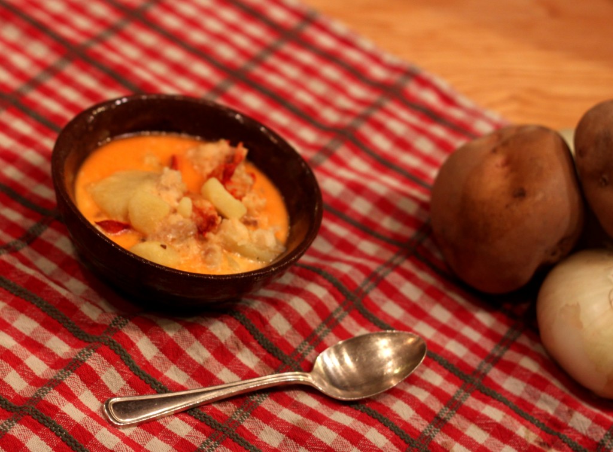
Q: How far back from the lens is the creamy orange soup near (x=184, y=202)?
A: About 534 millimetres.
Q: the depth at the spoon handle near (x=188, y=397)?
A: About 500 millimetres.
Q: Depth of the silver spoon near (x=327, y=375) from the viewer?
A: About 531 millimetres.
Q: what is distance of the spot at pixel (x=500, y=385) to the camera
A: About 563 millimetres.
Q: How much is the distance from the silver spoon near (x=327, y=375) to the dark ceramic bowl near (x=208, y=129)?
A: About 157 millimetres.
